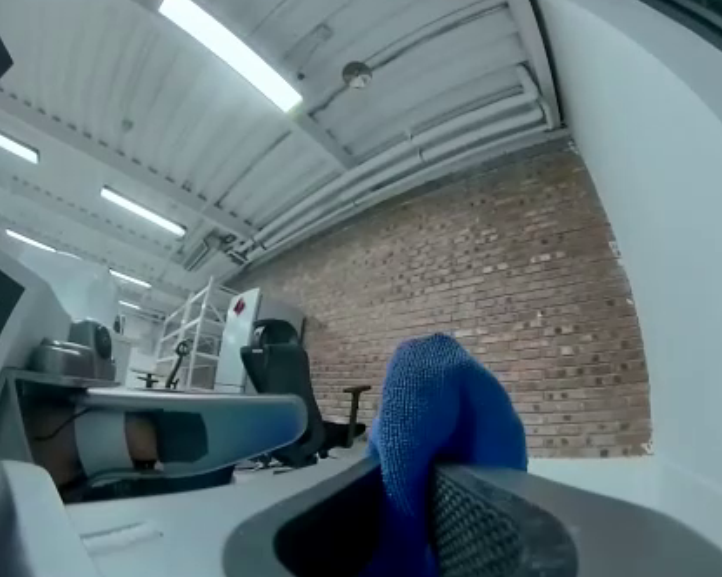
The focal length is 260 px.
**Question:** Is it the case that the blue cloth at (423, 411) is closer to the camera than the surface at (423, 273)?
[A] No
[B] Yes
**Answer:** B

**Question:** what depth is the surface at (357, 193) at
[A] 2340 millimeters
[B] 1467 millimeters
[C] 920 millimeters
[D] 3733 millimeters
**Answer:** A

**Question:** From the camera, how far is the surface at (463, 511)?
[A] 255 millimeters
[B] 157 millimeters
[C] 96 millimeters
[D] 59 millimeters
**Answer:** D

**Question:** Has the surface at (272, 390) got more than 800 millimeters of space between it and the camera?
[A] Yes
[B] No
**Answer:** A

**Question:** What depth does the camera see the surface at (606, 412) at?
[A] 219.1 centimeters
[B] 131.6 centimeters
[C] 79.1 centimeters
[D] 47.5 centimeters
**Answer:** C

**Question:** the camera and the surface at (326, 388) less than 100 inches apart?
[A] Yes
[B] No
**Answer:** A

